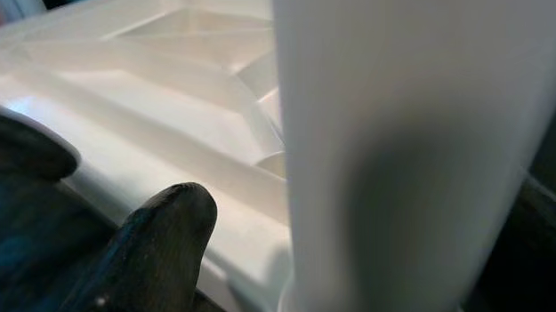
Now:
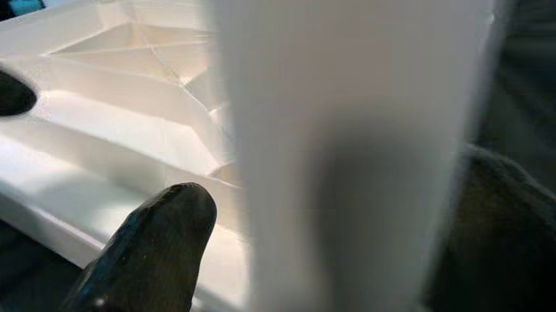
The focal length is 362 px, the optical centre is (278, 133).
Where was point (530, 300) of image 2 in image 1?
on the gripper
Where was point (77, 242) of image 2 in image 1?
hidden
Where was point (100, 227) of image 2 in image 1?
hidden
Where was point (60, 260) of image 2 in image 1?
hidden
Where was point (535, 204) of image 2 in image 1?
on the gripper
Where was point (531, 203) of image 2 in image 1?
on the gripper
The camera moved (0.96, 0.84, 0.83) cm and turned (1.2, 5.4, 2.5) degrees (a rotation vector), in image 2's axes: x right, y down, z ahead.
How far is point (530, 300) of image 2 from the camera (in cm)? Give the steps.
In image 1: it moves with the camera, so can't triangulate
Depth ≈ 6.2 cm
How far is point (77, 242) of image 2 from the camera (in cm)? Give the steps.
In image 1: hidden, so can't triangulate
Depth ≈ 16.5 cm
